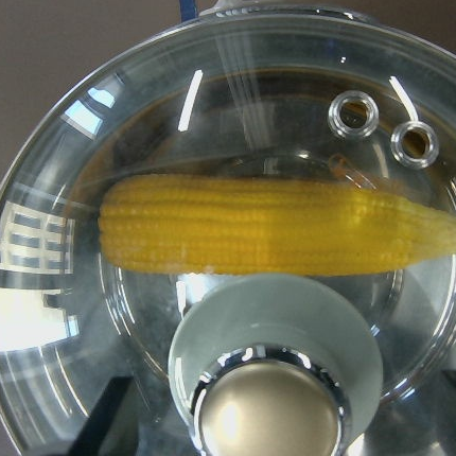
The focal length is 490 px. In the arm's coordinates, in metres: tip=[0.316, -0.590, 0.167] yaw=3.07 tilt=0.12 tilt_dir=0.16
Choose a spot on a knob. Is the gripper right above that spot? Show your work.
Knob: pixel (270, 414)
Going straight down, the gripper lands at: (283, 382)
Gap right in the image ~ -0.001 m
Gap up in the image ~ 0.007 m (measured in the arm's xy plane; from this camera angle, the point appears below the landing spot)
Image right, in the arm's axes = (cos(yaw), sin(yaw)) = (cos(3.07), sin(3.07)) = (-0.997, 0.072)
Image up, in the arm's axes = (-sin(yaw), cos(yaw)) = (-0.072, -0.997)
Move = gap right * image right + gap up * image up = -0.001 * (-0.997, 0.072) + 0.007 * (-0.072, -0.997) = (0.000, -0.007) m
New position = tip + move = (0.316, -0.590) + (0.000, -0.007) = (0.316, -0.597) m
Distance to move = sqrt(0.000**2 + (-0.007)**2) = 0.007 m
Lined up (within 0.02 m)? 0.007 < 0.02, so yes
